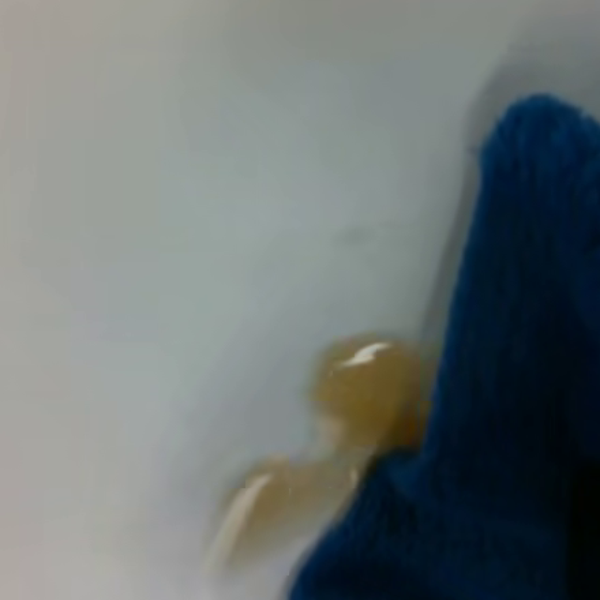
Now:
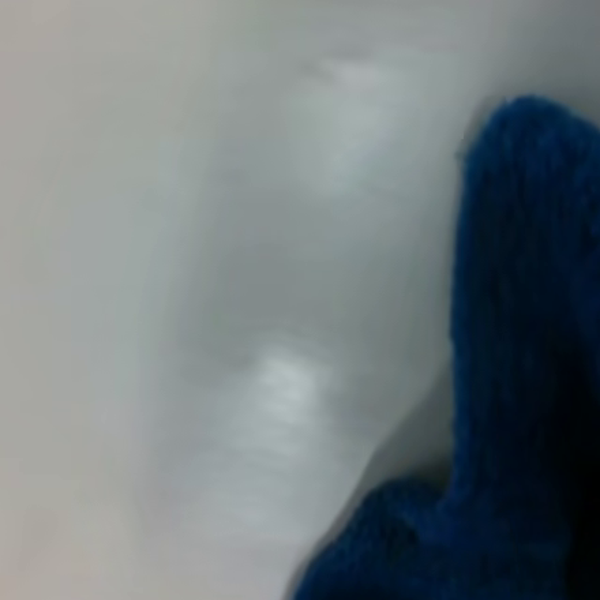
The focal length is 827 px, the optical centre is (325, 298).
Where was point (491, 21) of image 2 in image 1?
out of view
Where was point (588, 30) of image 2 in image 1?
out of view
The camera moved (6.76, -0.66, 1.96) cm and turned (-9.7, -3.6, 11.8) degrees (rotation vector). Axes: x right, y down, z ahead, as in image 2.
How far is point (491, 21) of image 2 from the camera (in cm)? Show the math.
Same point in image 1: out of view, so can't triangulate
Depth ≈ 10.6 cm
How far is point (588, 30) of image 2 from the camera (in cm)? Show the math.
Same point in image 1: out of view, so can't triangulate
Depth ≈ 10.6 cm
